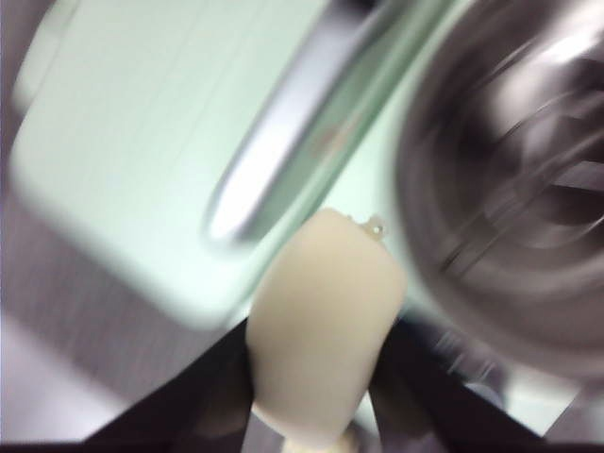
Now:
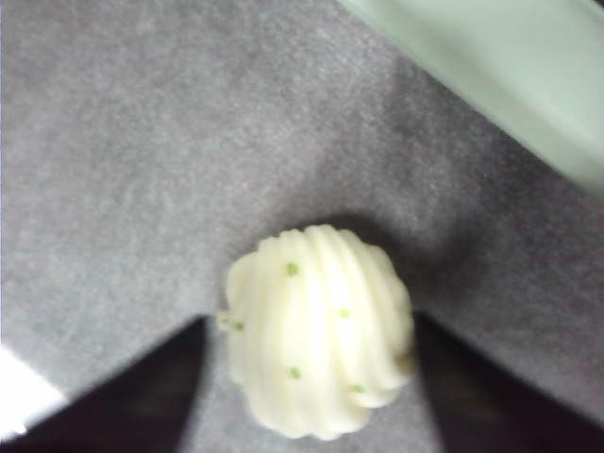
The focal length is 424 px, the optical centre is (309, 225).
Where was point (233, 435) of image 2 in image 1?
out of view
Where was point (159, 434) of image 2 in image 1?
on the gripper
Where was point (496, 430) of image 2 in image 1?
on the gripper
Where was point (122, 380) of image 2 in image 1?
on the gripper
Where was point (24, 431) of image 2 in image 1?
on the gripper
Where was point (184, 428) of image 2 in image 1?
on the gripper
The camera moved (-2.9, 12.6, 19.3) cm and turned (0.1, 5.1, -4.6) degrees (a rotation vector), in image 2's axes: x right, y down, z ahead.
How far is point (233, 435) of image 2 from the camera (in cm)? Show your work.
Same point in image 1: out of view, so can't triangulate
Estimated depth ≈ 14.0 cm
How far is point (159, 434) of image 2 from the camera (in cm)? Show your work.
Same point in image 1: it moves with the camera, so can't triangulate
Estimated depth ≈ 8.8 cm
